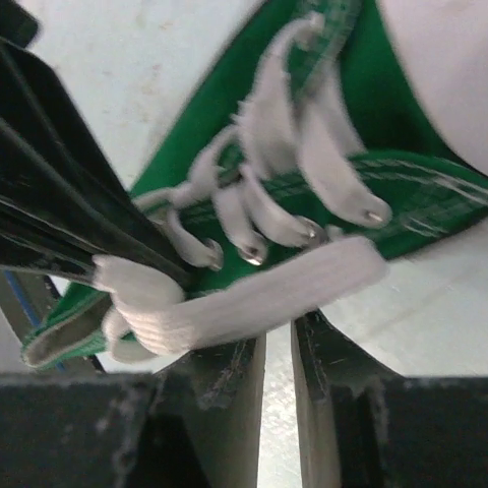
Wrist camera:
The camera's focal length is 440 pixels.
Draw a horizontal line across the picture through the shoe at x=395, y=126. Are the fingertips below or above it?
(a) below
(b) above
a
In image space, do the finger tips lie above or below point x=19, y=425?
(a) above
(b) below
a
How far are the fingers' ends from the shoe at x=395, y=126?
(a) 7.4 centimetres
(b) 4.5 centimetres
a
